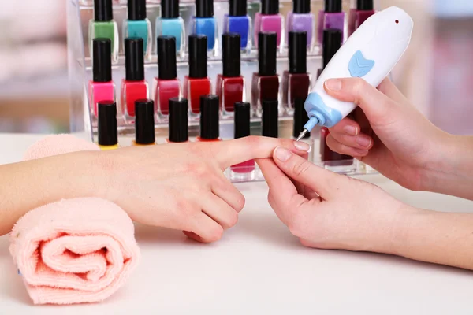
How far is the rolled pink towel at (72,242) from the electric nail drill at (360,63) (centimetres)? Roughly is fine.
28 centimetres or so.
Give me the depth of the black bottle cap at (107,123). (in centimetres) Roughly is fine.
About 103 centimetres from the camera.
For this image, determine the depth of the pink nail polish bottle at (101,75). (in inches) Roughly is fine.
It's 42 inches away.
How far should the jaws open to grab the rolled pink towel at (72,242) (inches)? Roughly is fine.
It's about 4 inches across.
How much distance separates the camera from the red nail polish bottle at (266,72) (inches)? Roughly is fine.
Around 43 inches.
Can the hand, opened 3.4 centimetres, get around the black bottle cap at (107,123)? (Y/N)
Y.
